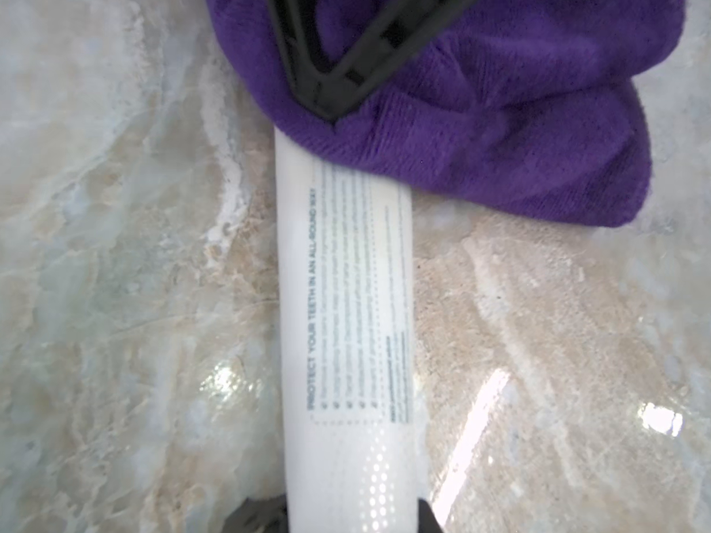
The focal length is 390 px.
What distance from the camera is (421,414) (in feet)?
0.359

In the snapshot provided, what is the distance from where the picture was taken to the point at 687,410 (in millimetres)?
126

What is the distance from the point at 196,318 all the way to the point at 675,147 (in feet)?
0.633

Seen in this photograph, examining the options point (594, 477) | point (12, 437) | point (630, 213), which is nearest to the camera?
point (12, 437)

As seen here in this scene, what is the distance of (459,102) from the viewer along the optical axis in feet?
0.377

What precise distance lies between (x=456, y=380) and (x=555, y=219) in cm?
6.5

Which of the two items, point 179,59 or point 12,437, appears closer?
point 12,437

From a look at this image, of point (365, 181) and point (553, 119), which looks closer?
point (365, 181)

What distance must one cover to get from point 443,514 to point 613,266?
0.327ft

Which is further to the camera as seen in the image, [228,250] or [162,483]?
[228,250]

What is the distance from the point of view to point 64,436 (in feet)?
0.303

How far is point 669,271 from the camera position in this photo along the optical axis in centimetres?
14.2

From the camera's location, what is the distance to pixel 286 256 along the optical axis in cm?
9.7

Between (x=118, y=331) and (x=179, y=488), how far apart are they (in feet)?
0.135

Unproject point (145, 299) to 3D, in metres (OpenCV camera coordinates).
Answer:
(-0.057, 0.009, 0.105)

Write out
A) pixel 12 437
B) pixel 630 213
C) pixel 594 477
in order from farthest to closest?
pixel 630 213 → pixel 594 477 → pixel 12 437

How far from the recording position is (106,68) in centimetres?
12.3

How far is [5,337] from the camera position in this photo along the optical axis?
3.81 inches

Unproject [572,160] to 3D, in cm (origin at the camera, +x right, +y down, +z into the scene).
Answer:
(7.0, -3.2, 12.7)

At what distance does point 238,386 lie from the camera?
0.336ft

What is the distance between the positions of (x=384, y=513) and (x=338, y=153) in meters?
0.079

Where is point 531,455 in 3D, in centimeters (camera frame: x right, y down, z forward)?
(5.2, 5.3, 11.2)
